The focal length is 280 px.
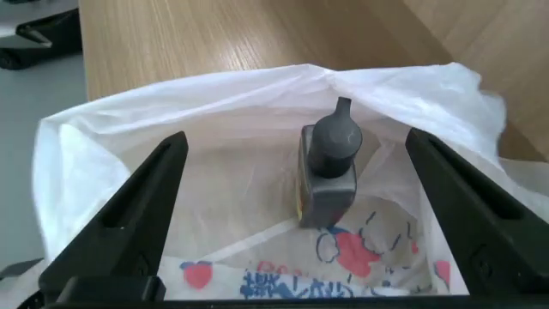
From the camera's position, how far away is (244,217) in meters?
0.255

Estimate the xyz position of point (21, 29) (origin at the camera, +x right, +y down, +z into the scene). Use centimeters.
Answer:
(-94.5, -46.6, 104.7)

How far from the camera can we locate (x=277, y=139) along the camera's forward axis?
0.288 meters

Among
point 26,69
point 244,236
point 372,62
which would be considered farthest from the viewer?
point 26,69

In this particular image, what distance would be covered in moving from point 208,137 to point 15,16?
48.56 inches

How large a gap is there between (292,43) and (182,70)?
13.9 centimetres

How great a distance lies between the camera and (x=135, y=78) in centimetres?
33.1

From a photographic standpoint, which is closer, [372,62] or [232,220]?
[232,220]

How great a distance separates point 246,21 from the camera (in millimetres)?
368

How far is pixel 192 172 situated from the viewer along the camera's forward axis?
0.898 ft

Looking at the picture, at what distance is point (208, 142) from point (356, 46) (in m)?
0.218

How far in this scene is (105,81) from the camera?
329 mm

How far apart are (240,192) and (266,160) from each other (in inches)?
1.63

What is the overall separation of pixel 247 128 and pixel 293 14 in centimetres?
19.0

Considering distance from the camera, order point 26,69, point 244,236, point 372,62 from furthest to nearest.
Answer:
point 26,69 → point 372,62 → point 244,236

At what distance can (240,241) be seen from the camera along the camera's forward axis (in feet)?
0.804

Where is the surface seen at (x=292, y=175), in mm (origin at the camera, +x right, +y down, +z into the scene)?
(18, 21, 272)

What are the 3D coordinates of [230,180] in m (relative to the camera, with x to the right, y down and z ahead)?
(-0.041, 0.026, 0.272)

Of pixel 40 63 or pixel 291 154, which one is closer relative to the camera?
pixel 291 154

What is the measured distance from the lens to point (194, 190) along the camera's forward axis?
0.266 meters

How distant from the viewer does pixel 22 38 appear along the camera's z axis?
3.511 ft

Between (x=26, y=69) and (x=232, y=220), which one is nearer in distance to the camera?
(x=232, y=220)

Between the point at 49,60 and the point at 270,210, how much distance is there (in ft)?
4.244
